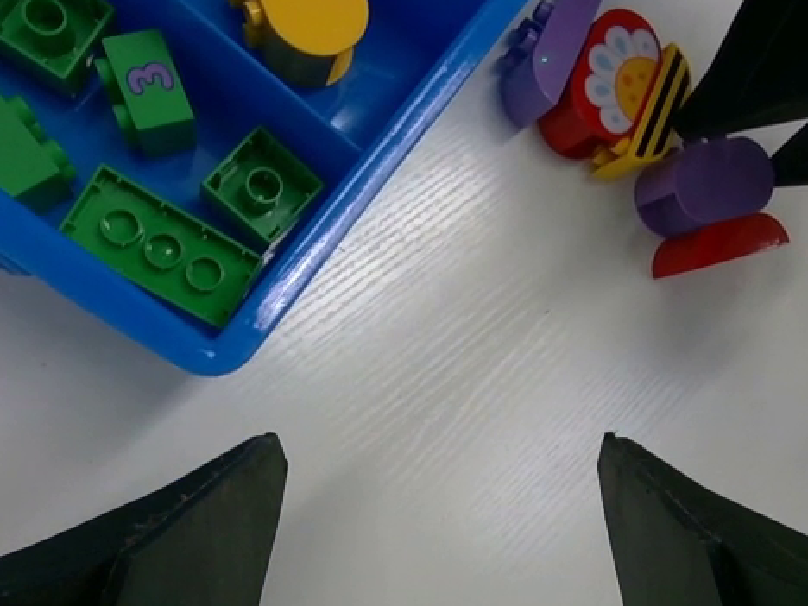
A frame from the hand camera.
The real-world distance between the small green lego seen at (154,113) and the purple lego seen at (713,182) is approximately 9.6 in.
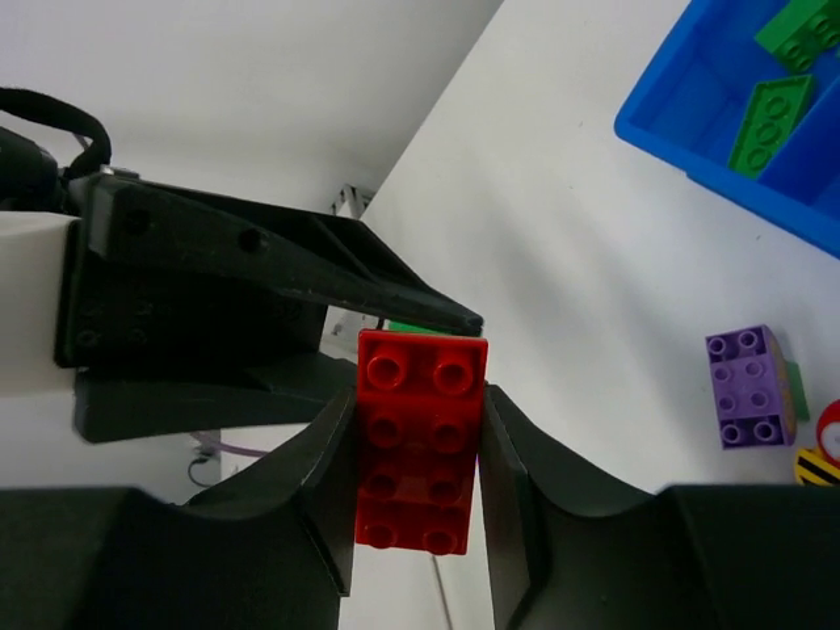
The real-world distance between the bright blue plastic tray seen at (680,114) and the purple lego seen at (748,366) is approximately 6.5 in.
